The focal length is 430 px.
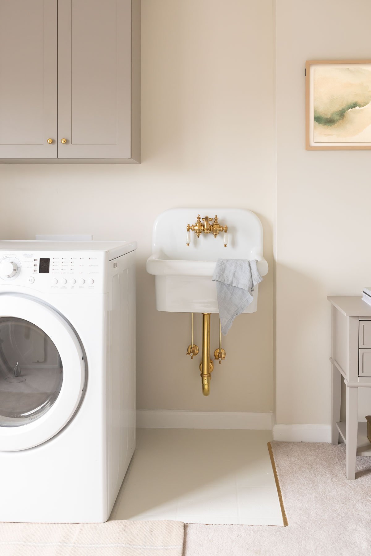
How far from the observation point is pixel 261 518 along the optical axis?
153 centimetres

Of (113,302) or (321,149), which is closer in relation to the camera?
(113,302)

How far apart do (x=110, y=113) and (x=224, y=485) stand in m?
1.65

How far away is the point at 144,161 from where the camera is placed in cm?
218

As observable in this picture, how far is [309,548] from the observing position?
54.1 inches

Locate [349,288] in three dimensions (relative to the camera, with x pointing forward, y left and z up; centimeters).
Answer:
(205, -79, -5)

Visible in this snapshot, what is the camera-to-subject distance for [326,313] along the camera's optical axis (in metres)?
2.06

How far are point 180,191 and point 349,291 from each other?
968 mm

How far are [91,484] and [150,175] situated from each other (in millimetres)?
1437

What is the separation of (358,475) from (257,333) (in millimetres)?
777

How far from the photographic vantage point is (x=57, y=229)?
223 cm

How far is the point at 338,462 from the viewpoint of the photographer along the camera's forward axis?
188 centimetres

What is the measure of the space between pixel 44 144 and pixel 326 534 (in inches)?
74.6

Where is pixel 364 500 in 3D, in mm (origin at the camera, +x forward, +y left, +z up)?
(1607, -675, -840)

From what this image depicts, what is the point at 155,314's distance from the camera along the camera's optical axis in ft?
7.37

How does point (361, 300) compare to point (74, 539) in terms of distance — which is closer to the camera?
point (74, 539)

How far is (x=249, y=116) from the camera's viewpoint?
2.14 meters

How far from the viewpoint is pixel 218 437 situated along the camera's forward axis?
7.08ft

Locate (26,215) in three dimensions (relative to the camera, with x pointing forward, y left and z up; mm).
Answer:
(2244, 836, 330)

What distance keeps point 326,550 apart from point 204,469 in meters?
0.62
